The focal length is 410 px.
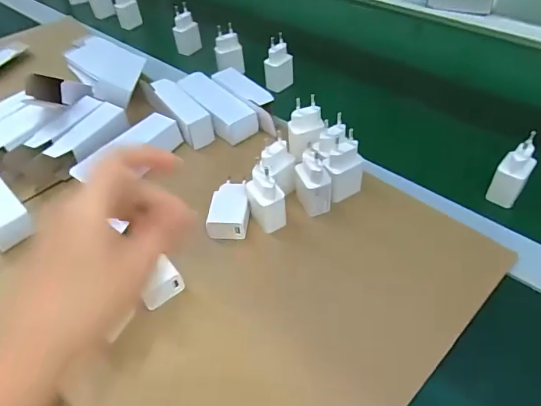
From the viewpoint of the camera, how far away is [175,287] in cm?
38.6

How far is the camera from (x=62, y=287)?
0.197 meters

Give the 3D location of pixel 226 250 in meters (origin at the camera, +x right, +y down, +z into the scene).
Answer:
(-0.045, 0.048, 0.420)

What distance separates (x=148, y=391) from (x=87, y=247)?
0.601 feet

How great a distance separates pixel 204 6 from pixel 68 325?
1.304 m

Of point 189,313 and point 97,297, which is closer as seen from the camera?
point 97,297

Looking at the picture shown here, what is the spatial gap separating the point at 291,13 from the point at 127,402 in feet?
4.133

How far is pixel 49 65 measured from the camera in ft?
2.446

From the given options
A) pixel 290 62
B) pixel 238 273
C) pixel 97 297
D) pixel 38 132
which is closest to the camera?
pixel 97 297

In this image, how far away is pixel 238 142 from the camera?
1.753 feet

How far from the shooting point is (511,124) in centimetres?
69.4

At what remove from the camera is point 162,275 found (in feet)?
1.228

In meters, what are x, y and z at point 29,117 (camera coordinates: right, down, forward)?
(-0.315, -0.112, 0.542)

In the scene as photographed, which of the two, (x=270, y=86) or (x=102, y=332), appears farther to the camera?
(x=270, y=86)

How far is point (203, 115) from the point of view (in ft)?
1.691

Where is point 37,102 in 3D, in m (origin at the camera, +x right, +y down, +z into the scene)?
(-0.293, -0.126, 0.522)

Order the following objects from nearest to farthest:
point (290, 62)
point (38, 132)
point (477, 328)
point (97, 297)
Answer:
point (97, 297) < point (477, 328) < point (38, 132) < point (290, 62)

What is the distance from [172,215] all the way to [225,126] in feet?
0.978

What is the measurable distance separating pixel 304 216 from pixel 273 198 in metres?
0.053

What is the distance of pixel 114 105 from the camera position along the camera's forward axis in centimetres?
53.4

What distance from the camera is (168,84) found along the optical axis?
561 millimetres

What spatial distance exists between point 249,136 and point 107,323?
365 mm

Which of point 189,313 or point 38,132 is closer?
point 189,313
